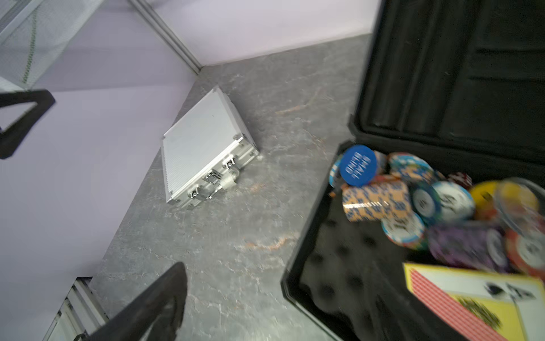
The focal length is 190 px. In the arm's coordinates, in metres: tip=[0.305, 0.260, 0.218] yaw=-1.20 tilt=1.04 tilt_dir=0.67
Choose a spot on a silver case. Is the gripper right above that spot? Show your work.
Silver case: at (209, 139)
Spot straight below the gripper: (340, 278)
Gap right in the image ≈ -0.229 m
Gap up in the image ≈ 0.244 m
Image right, in the arm's axes = (cos(yaw), sin(yaw)) = (cos(-1.20), sin(-1.20)) = (0.362, -0.932)
Image up, in the arm's axes = (-sin(yaw), cos(yaw)) = (0.932, 0.362)
Move = gap right × image right + gap up × image up = -0.229 × (0.362, -0.932) + 0.244 × (0.932, 0.362) = (0.145, 0.302) m
Target = tip + move = (0.305, 0.260) + (0.145, 0.302) = (0.450, 0.562) m
Length of the move = √(0.145² + 0.302²) = 0.335 m
Lined up (within 0.02 m)? 0.335 ≥ 0.02, so no
